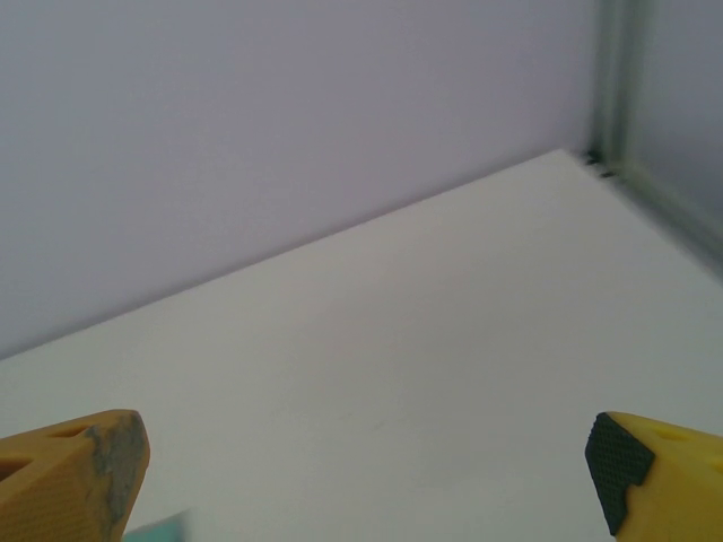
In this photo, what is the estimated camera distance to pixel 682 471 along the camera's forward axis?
0.221 feet

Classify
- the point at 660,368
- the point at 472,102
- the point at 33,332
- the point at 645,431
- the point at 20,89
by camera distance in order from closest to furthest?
the point at 645,431 < the point at 660,368 < the point at 20,89 < the point at 472,102 < the point at 33,332

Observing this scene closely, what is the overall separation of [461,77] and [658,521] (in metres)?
0.443

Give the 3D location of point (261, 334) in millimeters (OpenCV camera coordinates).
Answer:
(-102, 64, 439)

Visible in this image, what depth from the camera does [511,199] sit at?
0.474m

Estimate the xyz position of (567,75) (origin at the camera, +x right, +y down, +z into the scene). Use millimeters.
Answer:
(218, -209, 468)

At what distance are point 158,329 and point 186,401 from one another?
11.8 centimetres

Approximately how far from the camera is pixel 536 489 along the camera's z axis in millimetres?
277

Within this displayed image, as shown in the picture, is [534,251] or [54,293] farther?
[54,293]

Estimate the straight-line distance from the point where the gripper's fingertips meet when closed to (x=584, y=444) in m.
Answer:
0.253

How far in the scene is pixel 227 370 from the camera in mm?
419

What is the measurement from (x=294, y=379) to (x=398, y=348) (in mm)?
96

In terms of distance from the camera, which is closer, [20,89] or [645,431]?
[645,431]

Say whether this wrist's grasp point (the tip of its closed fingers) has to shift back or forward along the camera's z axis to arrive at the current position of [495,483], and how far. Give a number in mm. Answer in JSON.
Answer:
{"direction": "forward", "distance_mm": 192}

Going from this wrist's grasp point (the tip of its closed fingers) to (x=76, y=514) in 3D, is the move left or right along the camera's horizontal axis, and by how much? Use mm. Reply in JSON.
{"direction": "left", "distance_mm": 50}

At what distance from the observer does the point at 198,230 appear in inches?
19.16

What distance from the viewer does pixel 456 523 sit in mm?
276

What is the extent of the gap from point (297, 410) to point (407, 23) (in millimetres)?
356

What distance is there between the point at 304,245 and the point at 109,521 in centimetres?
44.3

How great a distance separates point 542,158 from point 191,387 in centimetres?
45.0

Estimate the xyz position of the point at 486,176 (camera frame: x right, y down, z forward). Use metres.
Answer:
(0.142, -0.109, 0.513)

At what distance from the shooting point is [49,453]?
72 mm

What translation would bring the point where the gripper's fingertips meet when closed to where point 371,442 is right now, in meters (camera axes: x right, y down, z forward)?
(0.004, 0.093, 0.236)

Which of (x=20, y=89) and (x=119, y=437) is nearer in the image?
(x=119, y=437)

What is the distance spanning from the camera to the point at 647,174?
1.586 ft

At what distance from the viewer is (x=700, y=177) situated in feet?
1.365

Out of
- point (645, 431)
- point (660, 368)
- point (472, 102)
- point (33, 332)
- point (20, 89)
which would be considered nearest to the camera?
point (645, 431)
